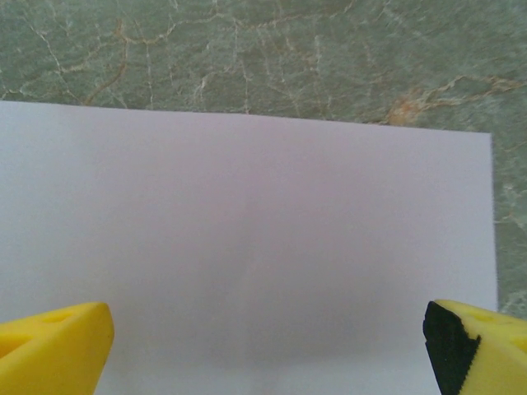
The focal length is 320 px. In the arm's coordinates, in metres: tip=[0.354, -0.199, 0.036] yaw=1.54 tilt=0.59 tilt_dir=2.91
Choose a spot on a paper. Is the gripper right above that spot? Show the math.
Paper: pixel (266, 255)
Spot straight below the gripper: (255, 302)
Gap right in the picture ~ 0.004 m
Gap up in the picture ~ 0.017 m
Picture right, in the arm's axes = (cos(yaw), sin(yaw)) = (cos(1.54), sin(1.54)) = (0.031, 1.000)
Picture up, in the arm's axes = (-sin(yaw), cos(yaw)) = (-1.000, 0.031)
Move = gap right * picture right + gap up * picture up = 0.004 * (0.031, 1.000) + 0.017 * (-1.000, 0.031) = (-0.017, 0.005) m
Goal = tip + move = (0.354, -0.199) + (-0.017, 0.005) = (0.337, -0.194) m
Distance to move = sqrt((-0.017)**2 + 0.005**2) = 0.018 m
Lined up (within 0.02 m)? 0.018 < 0.02, so yes
